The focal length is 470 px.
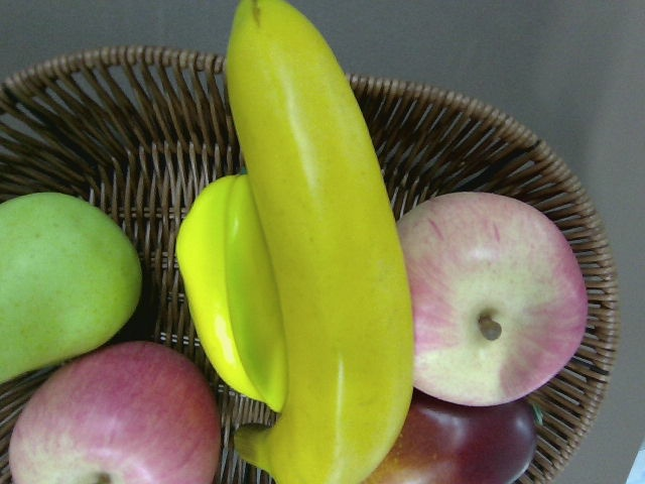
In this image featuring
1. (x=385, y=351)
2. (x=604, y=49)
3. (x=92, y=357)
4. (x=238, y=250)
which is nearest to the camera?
(x=385, y=351)

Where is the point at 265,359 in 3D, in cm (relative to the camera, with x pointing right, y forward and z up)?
(-2.1, 17.0, -4.4)

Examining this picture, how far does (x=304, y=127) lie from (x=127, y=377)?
4.76 inches

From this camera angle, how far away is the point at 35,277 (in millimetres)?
163

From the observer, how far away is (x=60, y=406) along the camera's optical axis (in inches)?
6.78

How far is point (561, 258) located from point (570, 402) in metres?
0.091

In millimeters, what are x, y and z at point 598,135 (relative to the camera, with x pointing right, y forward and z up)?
(135, 228, 51)

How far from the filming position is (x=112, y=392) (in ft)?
0.577

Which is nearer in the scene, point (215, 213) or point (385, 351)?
point (385, 351)

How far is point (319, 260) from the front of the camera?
13.9cm

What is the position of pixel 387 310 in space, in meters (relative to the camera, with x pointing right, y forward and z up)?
(0.020, 0.143, -0.022)

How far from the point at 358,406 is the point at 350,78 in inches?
4.62

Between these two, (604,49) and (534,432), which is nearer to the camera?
(534,432)

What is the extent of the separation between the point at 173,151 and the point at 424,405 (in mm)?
156

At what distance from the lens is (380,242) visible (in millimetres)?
143

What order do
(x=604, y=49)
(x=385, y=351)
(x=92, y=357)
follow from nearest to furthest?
(x=385, y=351) → (x=92, y=357) → (x=604, y=49)

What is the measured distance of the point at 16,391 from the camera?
22.4 centimetres

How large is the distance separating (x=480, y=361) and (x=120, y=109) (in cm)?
17.5

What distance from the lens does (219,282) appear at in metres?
0.170

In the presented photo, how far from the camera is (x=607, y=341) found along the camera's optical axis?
0.200 meters

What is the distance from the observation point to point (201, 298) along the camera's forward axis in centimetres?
17.5

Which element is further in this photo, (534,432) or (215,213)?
(534,432)

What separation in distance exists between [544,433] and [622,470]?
10.5 centimetres
